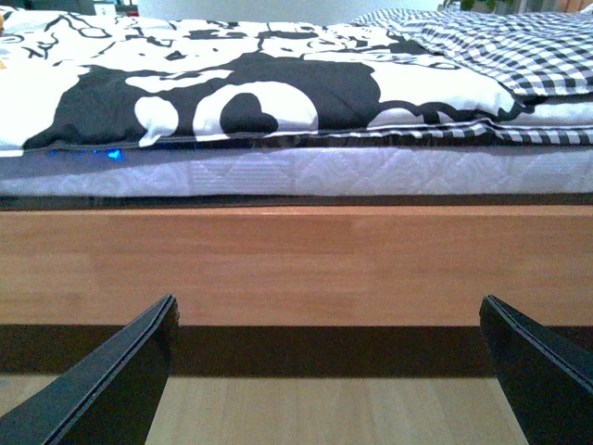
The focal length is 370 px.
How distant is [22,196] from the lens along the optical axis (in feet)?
1.219

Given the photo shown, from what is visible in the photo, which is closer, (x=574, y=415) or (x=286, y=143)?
(x=574, y=415)

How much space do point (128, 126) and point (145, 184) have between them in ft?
0.191

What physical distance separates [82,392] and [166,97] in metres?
0.338

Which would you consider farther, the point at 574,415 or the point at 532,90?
the point at 532,90

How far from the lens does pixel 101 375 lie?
0.067 meters

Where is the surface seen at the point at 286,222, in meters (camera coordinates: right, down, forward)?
(-0.010, -0.005, 0.361)

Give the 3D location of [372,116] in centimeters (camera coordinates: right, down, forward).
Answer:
(7.1, -10.3, 34.5)

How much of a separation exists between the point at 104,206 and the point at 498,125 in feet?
1.305

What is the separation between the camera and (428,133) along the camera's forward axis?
13.75 inches

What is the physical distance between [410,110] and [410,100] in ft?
0.038

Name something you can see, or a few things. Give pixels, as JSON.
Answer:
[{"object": "bed rail", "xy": [296, 263]}]

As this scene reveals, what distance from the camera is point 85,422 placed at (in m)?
0.061

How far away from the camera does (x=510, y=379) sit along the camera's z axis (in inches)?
3.40

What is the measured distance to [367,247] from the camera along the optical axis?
14.83 inches

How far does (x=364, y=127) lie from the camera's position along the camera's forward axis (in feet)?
1.151

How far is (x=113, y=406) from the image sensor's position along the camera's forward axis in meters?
0.068
